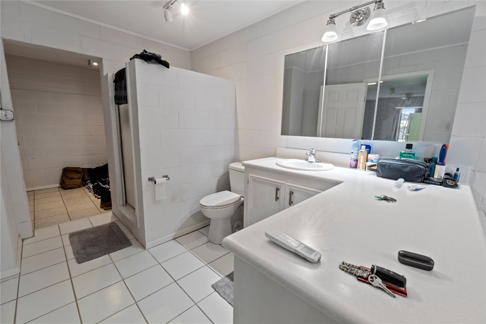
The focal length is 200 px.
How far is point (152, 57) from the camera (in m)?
1.88
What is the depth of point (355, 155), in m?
1.63
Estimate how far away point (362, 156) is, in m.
1.60
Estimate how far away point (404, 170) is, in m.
1.31
